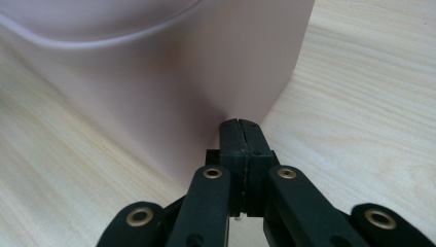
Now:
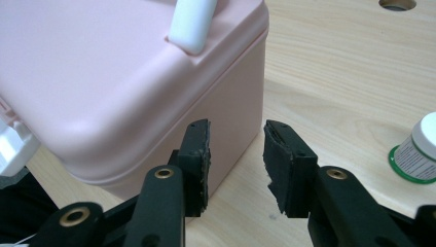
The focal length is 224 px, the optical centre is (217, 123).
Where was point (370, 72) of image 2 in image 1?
[418, 83]
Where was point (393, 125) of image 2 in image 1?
out of view
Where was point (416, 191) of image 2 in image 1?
out of view
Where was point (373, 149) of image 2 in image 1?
out of view
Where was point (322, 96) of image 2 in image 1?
[350, 121]
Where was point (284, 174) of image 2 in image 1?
on the gripper
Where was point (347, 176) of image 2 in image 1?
on the gripper
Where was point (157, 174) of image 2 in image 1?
on the gripper
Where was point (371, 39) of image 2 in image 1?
[411, 33]
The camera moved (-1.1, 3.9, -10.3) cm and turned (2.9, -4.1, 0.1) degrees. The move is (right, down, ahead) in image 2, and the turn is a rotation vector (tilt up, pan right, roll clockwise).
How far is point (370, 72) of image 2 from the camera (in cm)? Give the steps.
In image 1: (418, 83)
Lens distortion: small
Corrected for the turn = (418, 83) rotated by (-2.9, 4.1, -0.1) degrees = (447, 92)
Parallax in x = 447 − 370 = 77 px
Pixels from centre = 447 − 217 = 230 px
Depth = (focal length × move right − pixels from centre × move ahead) / parallax = (224 × (-1.1) − 230 × (-10.3)) / 77 = (-246.4 − (-2369)) / 77 = 2122.6 / 77 = 27.6 cm
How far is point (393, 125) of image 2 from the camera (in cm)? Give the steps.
In image 1: out of view, so can't triangulate
Depth by eye ≈ 23.2 cm
